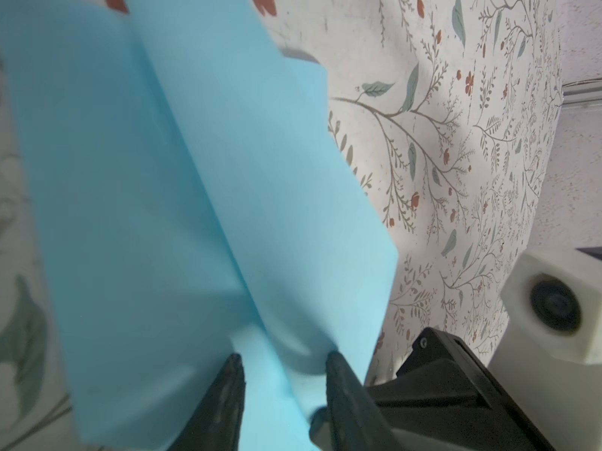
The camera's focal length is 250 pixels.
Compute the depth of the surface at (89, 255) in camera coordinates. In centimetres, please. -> About 6.2 centimetres.
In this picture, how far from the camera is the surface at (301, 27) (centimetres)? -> Depth: 9.4 centimetres.
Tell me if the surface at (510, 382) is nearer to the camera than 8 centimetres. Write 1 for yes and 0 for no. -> 0
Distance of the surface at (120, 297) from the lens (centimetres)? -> Around 6.8 centimetres.
